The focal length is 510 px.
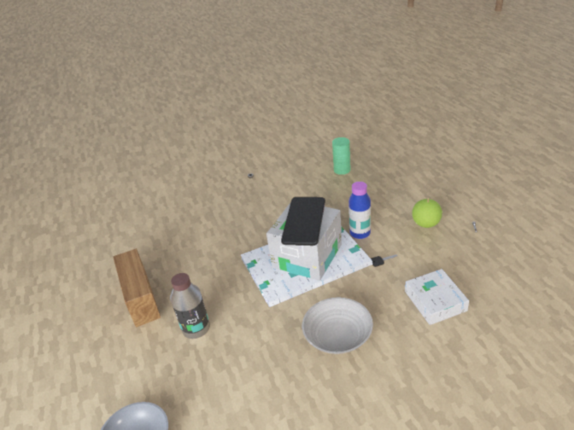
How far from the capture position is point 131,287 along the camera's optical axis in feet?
3.118

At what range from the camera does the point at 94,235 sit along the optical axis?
1195 millimetres

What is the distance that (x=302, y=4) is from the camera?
2437 millimetres

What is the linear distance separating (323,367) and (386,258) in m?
0.281

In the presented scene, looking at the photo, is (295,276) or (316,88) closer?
(295,276)

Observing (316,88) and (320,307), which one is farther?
(316,88)

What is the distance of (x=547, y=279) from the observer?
94.2 centimetres

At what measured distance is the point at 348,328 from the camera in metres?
0.901

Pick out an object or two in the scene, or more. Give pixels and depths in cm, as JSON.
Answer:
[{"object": "bowl", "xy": [337, 325], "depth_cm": 90.9}, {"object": "bottle", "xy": [360, 211], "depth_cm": 104.3}, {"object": "cylinder", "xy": [341, 155], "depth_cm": 125.2}]

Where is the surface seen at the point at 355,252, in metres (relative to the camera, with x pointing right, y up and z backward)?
(0.140, -0.076, -1.042)

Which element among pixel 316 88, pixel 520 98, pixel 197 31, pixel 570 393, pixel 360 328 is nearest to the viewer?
pixel 570 393

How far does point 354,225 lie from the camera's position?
1.071m

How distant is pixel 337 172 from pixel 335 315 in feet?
1.527

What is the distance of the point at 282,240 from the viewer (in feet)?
3.089

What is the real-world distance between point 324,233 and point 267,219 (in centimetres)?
24.6

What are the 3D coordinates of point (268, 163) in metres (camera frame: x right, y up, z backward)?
(-0.047, 0.136, -1.361)

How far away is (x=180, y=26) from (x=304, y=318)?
1836mm

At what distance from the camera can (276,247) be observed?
0.988 meters
